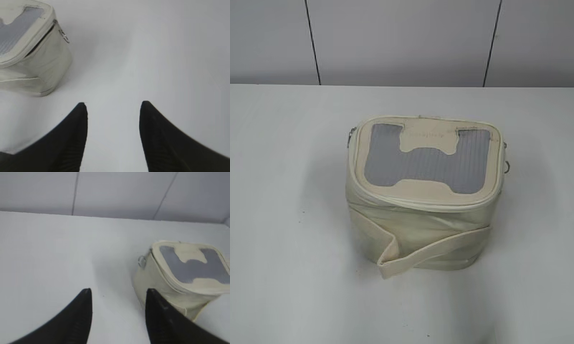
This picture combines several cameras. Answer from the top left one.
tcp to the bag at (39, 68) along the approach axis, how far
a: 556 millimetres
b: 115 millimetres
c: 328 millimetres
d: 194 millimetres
d
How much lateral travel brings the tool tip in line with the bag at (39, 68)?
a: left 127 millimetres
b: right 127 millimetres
a
